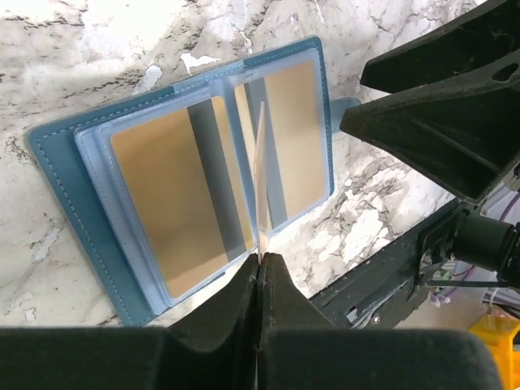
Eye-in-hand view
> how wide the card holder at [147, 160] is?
about 95 mm
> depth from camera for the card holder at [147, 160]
about 153 mm
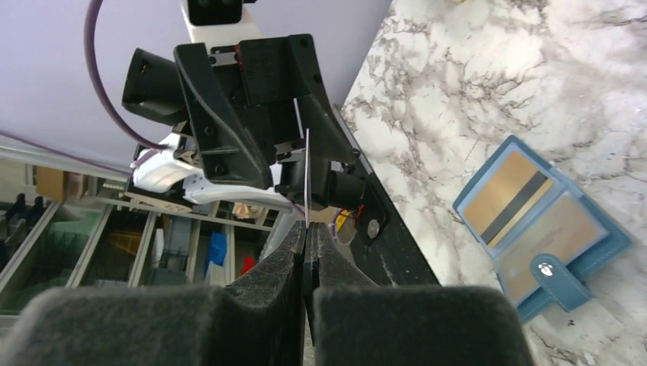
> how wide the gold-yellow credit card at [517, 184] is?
about 50 mm
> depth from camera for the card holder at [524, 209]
about 298 mm
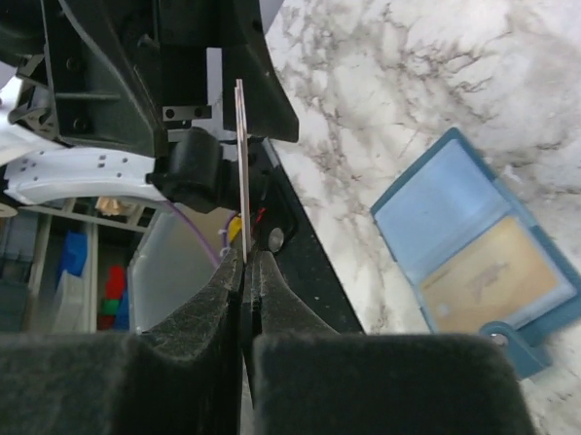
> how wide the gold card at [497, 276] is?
about 52 mm
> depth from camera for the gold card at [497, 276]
about 271 mm
